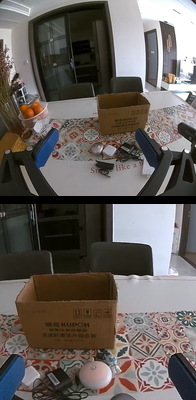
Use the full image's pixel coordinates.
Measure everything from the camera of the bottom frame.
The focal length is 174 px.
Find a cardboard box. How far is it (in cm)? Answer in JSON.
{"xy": [68, 317], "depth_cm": 38.4}
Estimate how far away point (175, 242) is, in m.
3.36
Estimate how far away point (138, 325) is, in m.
0.53
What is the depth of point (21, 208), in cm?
142.6
